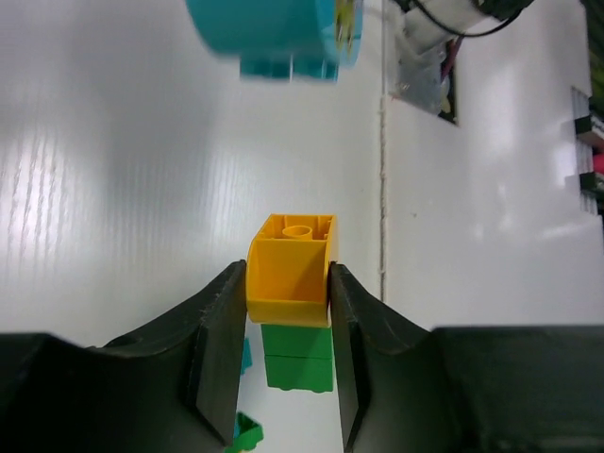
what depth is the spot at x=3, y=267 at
about 0.193 metres
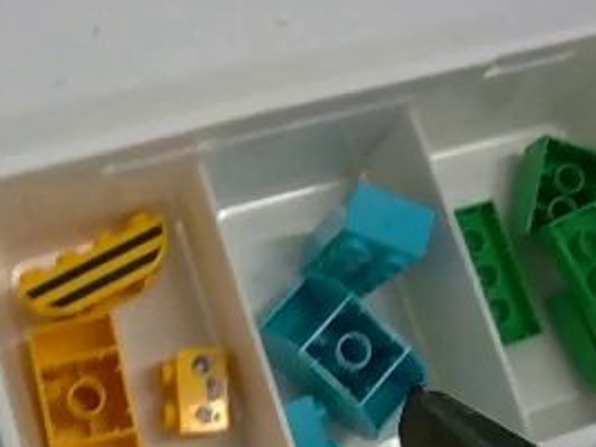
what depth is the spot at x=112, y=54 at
about 0.391 metres
